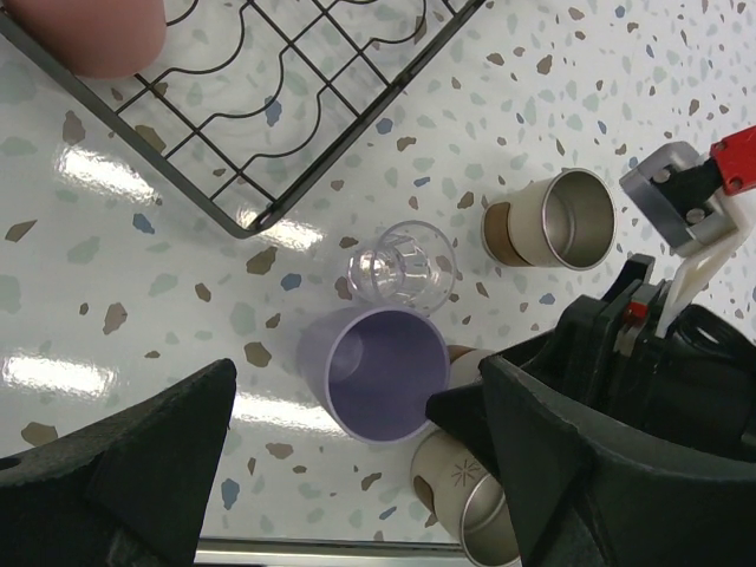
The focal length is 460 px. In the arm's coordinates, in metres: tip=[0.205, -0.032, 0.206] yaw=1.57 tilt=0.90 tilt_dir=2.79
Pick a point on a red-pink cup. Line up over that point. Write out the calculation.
Red-pink cup: pixel (100, 38)
Going straight down, the gripper lands at: (259, 317)
Offset right in the picture ≈ -0.089 m
Offset up in the picture ≈ 0.148 m
Picture right, in the arm's axes = (cos(yaw), sin(yaw)) = (cos(1.57), sin(1.57)) = (0.001, 1.000)
Picture up, in the arm's axes = (-sin(yaw), cos(yaw)) = (-1.000, 0.001)
Move = offset right × picture right + offset up × picture up = -0.089 × (0.001, 1.000) + 0.148 × (-1.000, 0.001) = (-0.148, -0.089) m
New position = tip + move = (0.205, -0.032) + (-0.148, -0.089) = (0.057, -0.121) m
Distance to move = √((-0.148)² + (-0.089)²) = 0.173 m
Lined up before the move (within 0.02 m)? 0.173 ≥ 0.02, so no
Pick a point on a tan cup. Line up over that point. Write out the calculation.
Tan cup: pixel (555, 223)
Going straight down, the gripper lands at: (259, 317)
Offset right in the picture ≈ 0.252 m
Offset up in the picture ≈ 0.078 m
Picture right, in the arm's axes = (cos(yaw), sin(yaw)) = (cos(1.57), sin(1.57)) = (0.001, 1.000)
Picture up, in the arm's axes = (-sin(yaw), cos(yaw)) = (-1.000, 0.001)
Move = offset right × picture right + offset up × picture up = 0.252 × (0.001, 1.000) + 0.078 × (-1.000, 0.001) = (-0.078, 0.252) m
New position = tip + move = (0.205, -0.032) + (-0.078, 0.252) = (0.127, 0.220) m
Distance to move = √((-0.078)² + 0.252²) = 0.264 m
Lined up before the move (within 0.02 m)? 0.264 ≥ 0.02, so no
